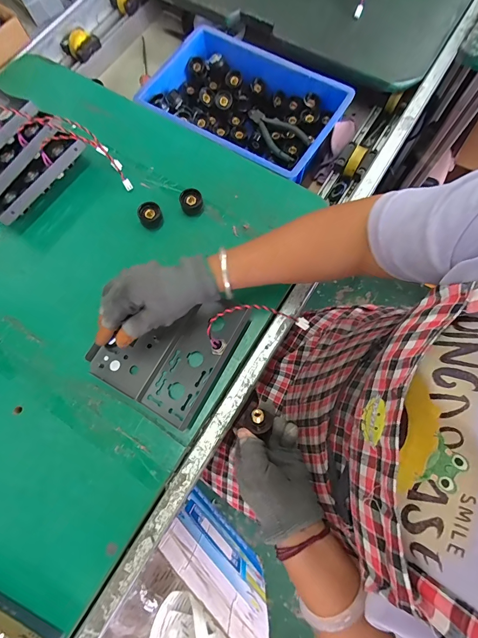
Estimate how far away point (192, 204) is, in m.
0.44
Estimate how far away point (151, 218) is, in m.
0.43
